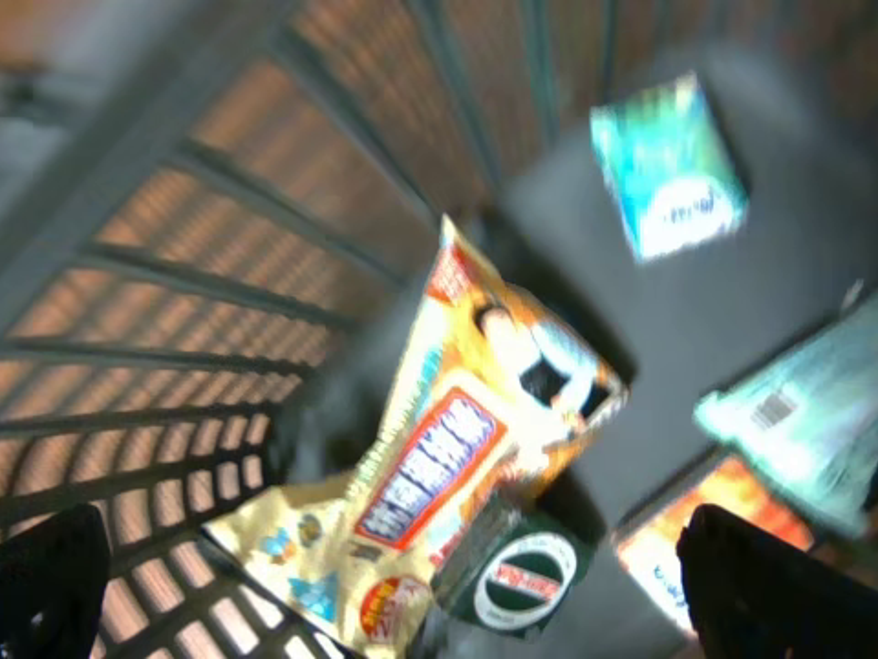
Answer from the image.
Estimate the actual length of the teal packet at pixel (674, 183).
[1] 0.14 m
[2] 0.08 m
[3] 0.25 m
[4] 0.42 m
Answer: [2] 0.08 m
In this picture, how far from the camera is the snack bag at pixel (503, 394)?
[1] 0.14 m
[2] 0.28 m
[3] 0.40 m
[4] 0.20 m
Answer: [2] 0.28 m
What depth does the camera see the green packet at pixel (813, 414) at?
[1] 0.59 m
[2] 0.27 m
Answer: [2] 0.27 m
